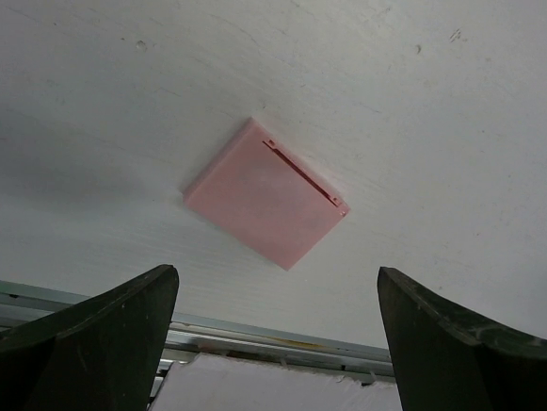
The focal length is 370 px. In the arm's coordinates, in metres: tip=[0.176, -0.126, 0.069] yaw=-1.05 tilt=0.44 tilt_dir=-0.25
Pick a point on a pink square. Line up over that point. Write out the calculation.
Pink square: pixel (261, 193)
Going straight down, the gripper lands at: (249, 213)
Error right in the picture ≈ 0.007 m
Error up in the picture ≈ 0.011 m
Picture right, in the arm's axes = (cos(yaw), sin(yaw)) = (cos(-1.05), sin(-1.05)) = (0.498, -0.867)
Picture up, in the arm's axes = (-sin(yaw), cos(yaw)) = (0.867, 0.498)
Move = error right × picture right + error up × picture up = 0.007 × (0.498, -0.867) + 0.011 × (0.867, 0.498) = (0.013, -0.001) m
New position = tip + move = (0.176, -0.126) + (0.013, -0.001) = (0.189, -0.127) m
Distance to move = √(0.013² + (-0.001)²) = 0.013 m
Lined up already (within 0.02 m)? 0.013 < 0.02, so yes
